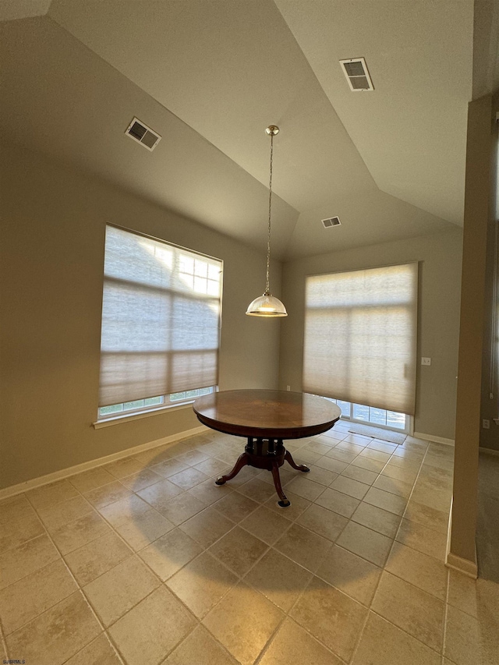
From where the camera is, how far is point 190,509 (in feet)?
7.05

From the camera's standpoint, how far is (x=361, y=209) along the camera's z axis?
380cm

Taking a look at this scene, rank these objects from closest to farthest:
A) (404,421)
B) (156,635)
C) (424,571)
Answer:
(156,635) < (424,571) < (404,421)

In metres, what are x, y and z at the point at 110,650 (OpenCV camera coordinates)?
(-0.63, 1.44, 1.17)

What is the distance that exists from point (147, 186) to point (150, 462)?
10.4 ft

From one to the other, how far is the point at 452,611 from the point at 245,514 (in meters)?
1.33

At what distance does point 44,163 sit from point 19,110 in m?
0.41

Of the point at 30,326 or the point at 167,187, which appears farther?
the point at 167,187

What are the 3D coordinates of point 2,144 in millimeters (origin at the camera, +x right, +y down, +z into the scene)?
(-2100, -1599, 2205)

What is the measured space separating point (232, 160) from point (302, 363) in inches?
142

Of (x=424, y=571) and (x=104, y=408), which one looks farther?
(x=104, y=408)

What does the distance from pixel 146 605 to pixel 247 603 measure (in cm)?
54

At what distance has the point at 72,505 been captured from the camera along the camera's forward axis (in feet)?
7.11

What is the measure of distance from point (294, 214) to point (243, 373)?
282 centimetres

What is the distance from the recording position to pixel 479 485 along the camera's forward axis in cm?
269

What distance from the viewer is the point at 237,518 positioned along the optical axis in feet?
6.79

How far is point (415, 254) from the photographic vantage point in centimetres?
400

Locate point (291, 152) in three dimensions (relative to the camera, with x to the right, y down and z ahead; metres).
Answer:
(0.46, -1.97, 2.83)

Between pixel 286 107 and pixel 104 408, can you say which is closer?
pixel 286 107

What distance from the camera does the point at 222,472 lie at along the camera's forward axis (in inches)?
108

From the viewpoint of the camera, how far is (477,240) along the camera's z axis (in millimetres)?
1646

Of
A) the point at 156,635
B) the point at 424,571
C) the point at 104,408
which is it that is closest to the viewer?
the point at 156,635

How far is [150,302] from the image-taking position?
329cm
